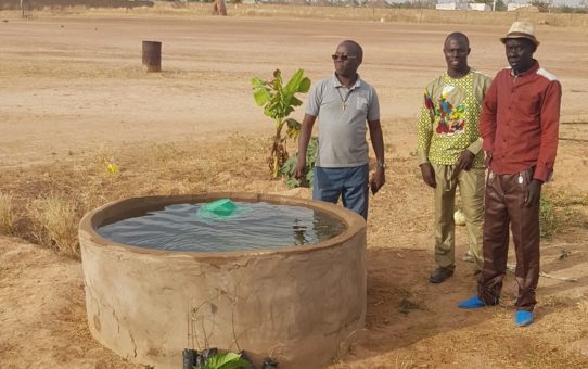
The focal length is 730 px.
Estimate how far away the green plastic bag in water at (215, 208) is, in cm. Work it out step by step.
Endpoints: (198, 209), (236, 206)
True span ~ 27.9 cm
Apparent span = sqrt((236 - 198)**2 + (209 - 206)**2) = 38 px
Distance = focal length * true span / apparent span = 730 * 27.9 / 38 = 536.0 cm
